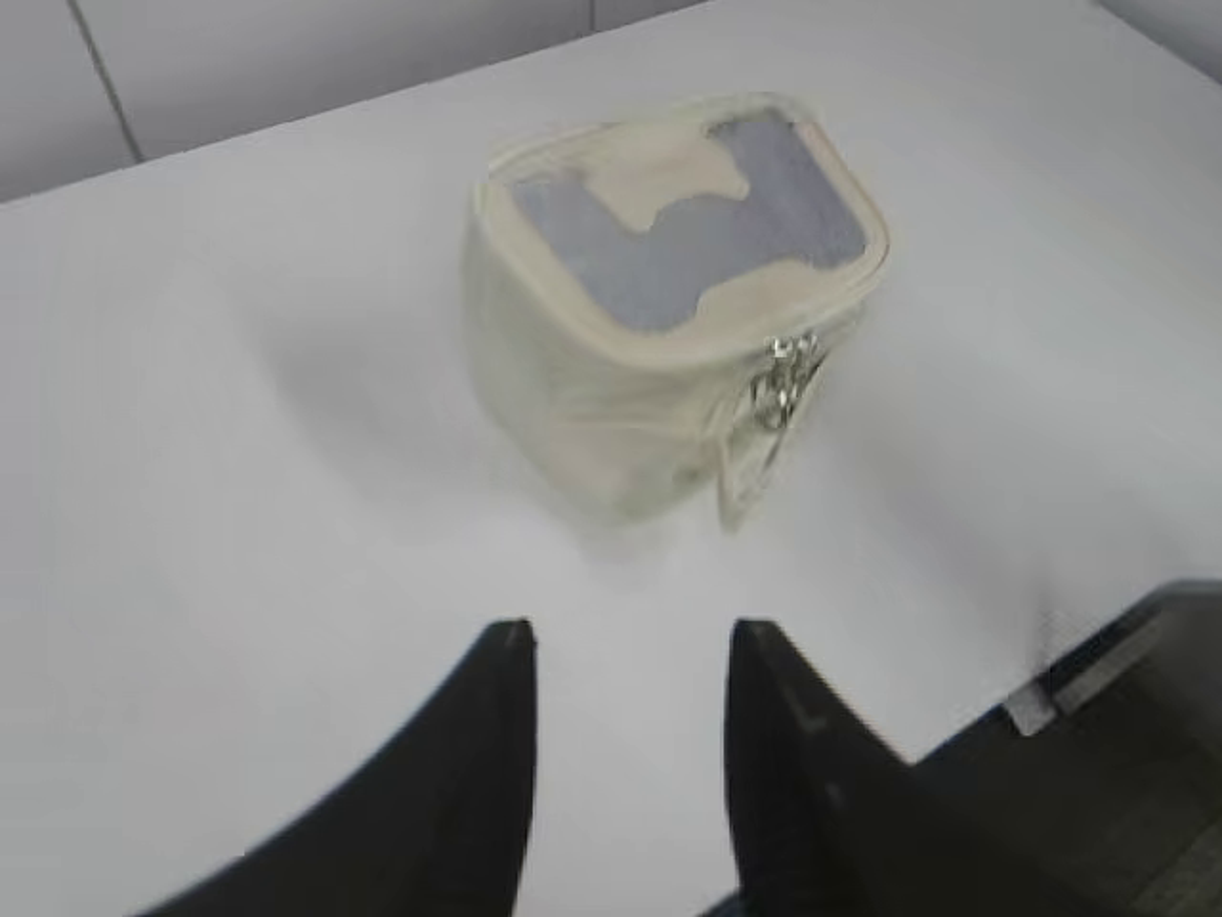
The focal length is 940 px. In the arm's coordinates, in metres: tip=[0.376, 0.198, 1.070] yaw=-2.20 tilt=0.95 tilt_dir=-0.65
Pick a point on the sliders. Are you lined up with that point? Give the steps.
Sliders: at (783, 384)
Spot straight below the gripper: below the picture
Gap right in the picture ≈ 0.090 m
Gap up in the picture ≈ 0.239 m
Picture right, in the arm's axes = (cos(yaw), sin(yaw)) = (cos(-2.20), sin(-2.20)) = (-0.589, -0.808)
Picture up, in the arm's axes = (-sin(yaw), cos(yaw)) = (0.808, -0.589)
Move = gap right · picture right + gap up · picture up = 0.090 · (-0.589, -0.808) + 0.239 · (0.808, -0.589) = (0.140, -0.213) m
Target = tip + move = (0.376, 0.198) + (0.140, -0.213) = (0.516, -0.015) m
Distance to move = √(0.140² + (-0.213)²) = 0.255 m
Lined up (within 0.02 m)? 0.255 ≥ 0.02, so no
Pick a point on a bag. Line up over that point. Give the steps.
Bag: at (669, 325)
Spot straight below the gripper: below the picture
Gap right in the picture ≈ 0.028 m
Gap up in the picture ≈ 0.233 m
Picture right, in the arm's axes = (cos(yaw), sin(yaw)) = (cos(-2.20), sin(-2.20)) = (-0.589, -0.808)
Picture up, in the arm's axes = (-sin(yaw), cos(yaw)) = (0.808, -0.589)
Move = gap right · picture right + gap up · picture up = 0.028 · (-0.589, -0.808) + 0.233 · (0.808, -0.589) = (0.172, -0.160) m
Target = tip + move = (0.376, 0.198) + (0.172, -0.160) = (0.548, 0.038) m
Distance to move = √(0.172² + (-0.160)²) = 0.235 m
Already lined up (within 0.02 m)? 0.235 ≥ 0.02, so no
